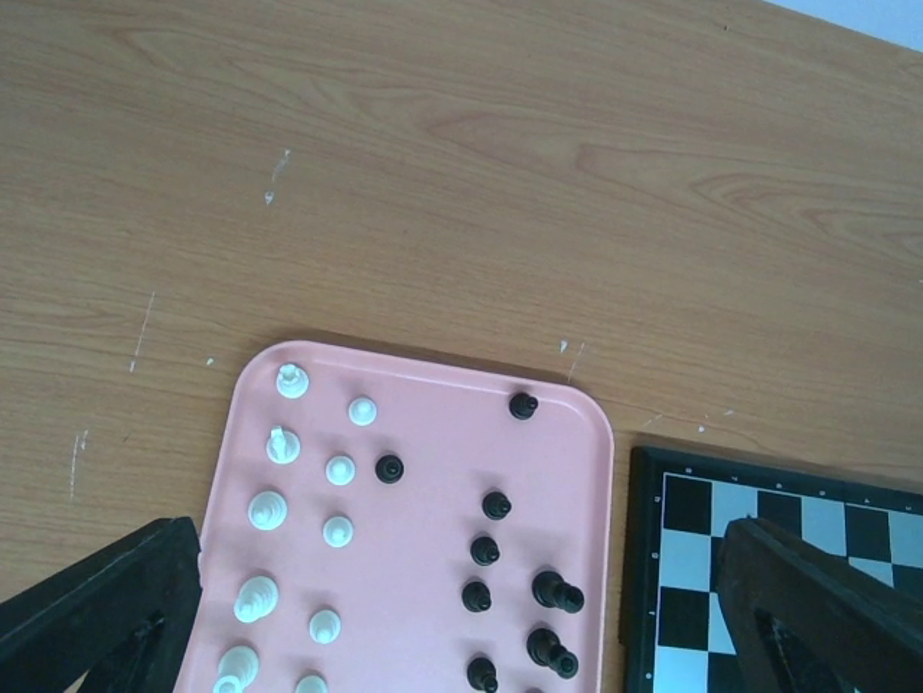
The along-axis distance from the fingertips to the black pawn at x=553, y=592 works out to one hundred fifty-one millimetres.
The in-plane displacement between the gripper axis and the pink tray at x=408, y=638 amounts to twenty-seven millimetres left and one hundred ninety-four millimetres down.
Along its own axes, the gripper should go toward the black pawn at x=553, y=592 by fifty-one millimetres right and one hundred seventy-eight millimetres down.
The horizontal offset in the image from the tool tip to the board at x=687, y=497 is one hundred thirty-six millimetres right.
